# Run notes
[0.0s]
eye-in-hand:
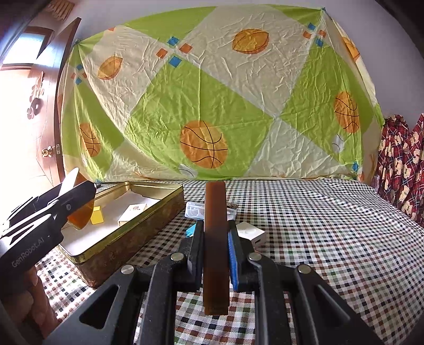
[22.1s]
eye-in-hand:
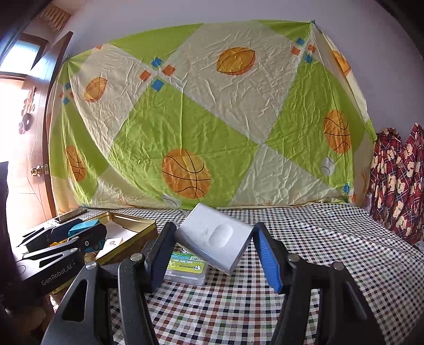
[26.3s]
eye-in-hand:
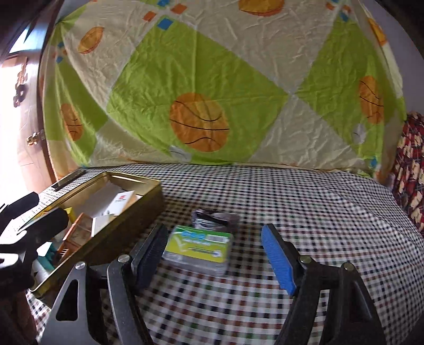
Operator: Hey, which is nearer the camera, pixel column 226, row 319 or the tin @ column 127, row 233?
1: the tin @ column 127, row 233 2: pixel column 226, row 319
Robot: 2
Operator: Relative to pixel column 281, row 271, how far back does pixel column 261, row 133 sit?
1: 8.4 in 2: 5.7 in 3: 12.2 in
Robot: 3
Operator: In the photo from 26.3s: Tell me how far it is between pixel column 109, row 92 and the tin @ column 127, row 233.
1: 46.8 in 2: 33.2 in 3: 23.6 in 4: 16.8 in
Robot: 4
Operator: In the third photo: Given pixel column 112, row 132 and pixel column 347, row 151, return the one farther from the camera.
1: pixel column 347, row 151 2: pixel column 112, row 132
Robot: 2
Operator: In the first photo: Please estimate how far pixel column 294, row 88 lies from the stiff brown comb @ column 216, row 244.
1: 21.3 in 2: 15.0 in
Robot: 1
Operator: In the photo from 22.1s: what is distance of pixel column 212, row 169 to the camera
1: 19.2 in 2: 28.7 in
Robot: 1
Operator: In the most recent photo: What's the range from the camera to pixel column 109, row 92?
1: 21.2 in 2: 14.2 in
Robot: 2
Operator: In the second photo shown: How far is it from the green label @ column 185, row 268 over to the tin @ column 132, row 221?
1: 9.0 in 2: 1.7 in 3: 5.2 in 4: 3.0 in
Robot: 1
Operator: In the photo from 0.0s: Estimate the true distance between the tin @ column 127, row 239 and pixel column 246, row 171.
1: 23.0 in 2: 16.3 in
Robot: 2
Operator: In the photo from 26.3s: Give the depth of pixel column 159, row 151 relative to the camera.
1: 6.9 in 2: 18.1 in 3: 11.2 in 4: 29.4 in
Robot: 2
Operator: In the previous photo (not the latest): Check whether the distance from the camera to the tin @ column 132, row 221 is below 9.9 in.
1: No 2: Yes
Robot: 1
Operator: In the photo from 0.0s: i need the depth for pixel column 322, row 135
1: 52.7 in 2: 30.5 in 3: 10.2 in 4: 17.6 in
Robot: 4
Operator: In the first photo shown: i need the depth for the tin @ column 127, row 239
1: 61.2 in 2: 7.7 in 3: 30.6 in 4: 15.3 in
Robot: 2
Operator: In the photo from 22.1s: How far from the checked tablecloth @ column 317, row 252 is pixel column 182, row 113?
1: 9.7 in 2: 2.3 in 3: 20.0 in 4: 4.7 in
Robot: 3
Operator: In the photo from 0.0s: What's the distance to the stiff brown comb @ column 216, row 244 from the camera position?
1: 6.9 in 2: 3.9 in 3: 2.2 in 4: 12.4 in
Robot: 2
